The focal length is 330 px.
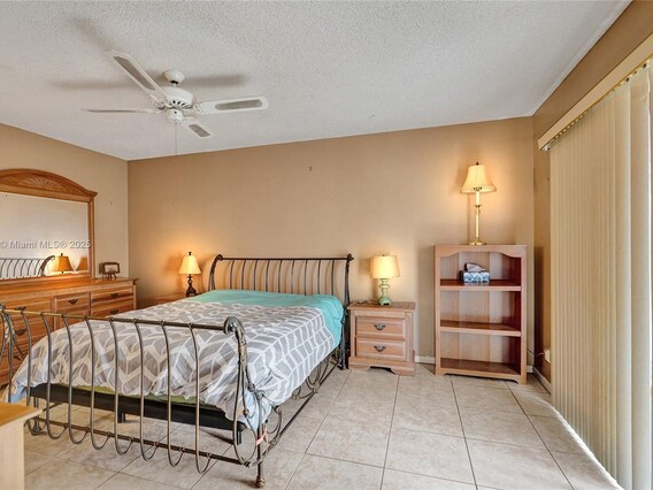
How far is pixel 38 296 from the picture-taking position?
10.7ft

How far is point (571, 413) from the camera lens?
8.04ft

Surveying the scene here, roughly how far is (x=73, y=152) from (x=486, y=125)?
5054 millimetres

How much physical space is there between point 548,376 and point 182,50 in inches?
159

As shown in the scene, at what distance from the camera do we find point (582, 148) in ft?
7.49

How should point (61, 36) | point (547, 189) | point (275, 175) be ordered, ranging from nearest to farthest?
point (61, 36)
point (547, 189)
point (275, 175)

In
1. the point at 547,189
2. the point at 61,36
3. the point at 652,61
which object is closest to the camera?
the point at 652,61

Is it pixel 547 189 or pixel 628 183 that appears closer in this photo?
pixel 628 183

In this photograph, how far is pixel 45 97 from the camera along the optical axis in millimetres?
2834

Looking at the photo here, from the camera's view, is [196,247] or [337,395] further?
[196,247]

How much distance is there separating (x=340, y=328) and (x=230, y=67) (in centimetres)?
265

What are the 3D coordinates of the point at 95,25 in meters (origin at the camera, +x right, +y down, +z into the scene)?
(-1.40, -1.33, 1.95)

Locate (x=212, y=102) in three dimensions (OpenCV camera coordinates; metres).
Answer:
(-0.80, -0.98, 2.26)

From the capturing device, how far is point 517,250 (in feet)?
10.8

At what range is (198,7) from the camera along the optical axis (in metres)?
1.85

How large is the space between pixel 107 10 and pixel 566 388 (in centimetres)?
392

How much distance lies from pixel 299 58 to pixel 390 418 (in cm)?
278

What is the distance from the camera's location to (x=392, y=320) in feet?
11.5

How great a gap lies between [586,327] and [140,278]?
5.25 meters

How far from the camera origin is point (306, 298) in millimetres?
3634

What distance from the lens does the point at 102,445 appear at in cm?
209

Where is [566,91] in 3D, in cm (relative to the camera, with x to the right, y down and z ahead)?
(195, -125, 280)

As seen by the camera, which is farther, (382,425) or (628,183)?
(382,425)
